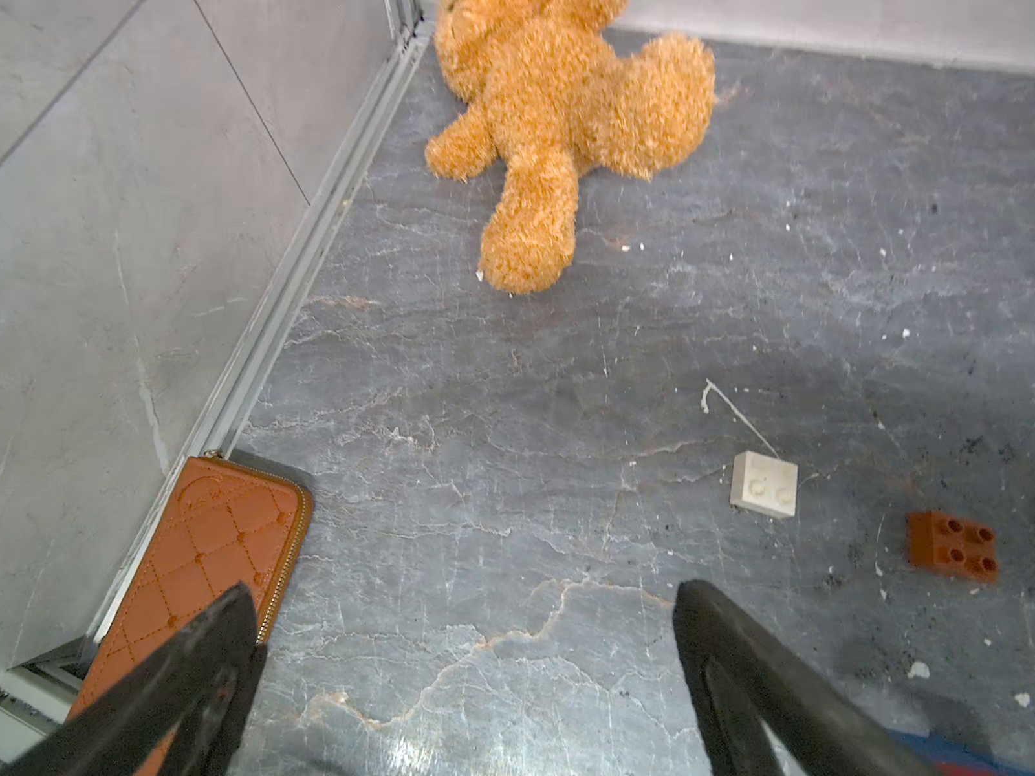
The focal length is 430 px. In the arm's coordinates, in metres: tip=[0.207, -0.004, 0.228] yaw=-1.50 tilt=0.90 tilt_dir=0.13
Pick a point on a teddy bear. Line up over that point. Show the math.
Teddy bear: at (562, 121)
Going straight down, the gripper lands at: (494, 594)
Offset right in the picture ≈ 0.066 m
Offset up in the picture ≈ 0.322 m
Picture right, in the arm's axes = (cos(yaw), sin(yaw)) = (cos(-1.50), sin(-1.50)) = (0.071, -0.997)
Picture up, in the arm's axes = (-sin(yaw), cos(yaw)) = (0.997, 0.071)
Move = offset right × picture right + offset up × picture up = 0.066 × (0.071, -0.997) + 0.322 × (0.997, 0.071) = (0.326, -0.043) m
New position = tip + move = (0.207, -0.004) + (0.326, -0.043) = (0.533, -0.047) m
Length of the move = √(0.326² + (-0.043)²) = 0.329 m
Lined up before the move (within 0.02 m)? 0.329 ≥ 0.02, so no
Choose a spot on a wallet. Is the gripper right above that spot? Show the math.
Wallet: at (213, 551)
Going straight down, the gripper lands at: (494, 594)
Offset right in the picture ≈ -0.187 m
Offset up in the picture ≈ 0.025 m
Picture right, in the arm's axes = (cos(yaw), sin(yaw)) = (cos(-1.50), sin(-1.50)) = (0.071, -0.997)
Picture up, in the arm's axes = (-sin(yaw), cos(yaw)) = (0.997, 0.071)
Move = offset right × picture right + offset up × picture up = -0.187 × (0.071, -0.997) + 0.025 × (0.997, 0.071) = (0.012, 0.188) m
New position = tip + move = (0.207, -0.004) + (0.012, 0.188) = (0.219, 0.184) m
Length of the move = √(0.012² + 0.188²) = 0.188 m
Lined up (within 0.02 m)? 0.188 ≥ 0.02, so no
